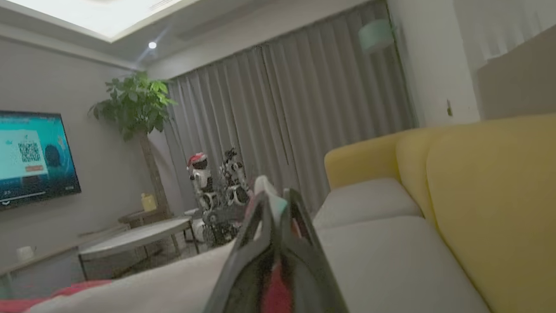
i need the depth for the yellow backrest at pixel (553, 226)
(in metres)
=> 0.379 metres
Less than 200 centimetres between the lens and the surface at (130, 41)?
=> No
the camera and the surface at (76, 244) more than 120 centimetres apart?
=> Yes
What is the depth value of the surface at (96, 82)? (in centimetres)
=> 330.9 centimetres
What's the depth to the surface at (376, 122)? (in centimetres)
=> 345.8 centimetres
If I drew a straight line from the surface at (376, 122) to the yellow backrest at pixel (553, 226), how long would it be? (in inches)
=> 125.9 inches
